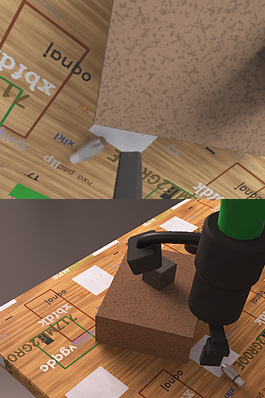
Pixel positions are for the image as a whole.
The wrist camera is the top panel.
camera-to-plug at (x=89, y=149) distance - 186 mm
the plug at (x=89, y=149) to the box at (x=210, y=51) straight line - 137 mm
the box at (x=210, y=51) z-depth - 101 mm
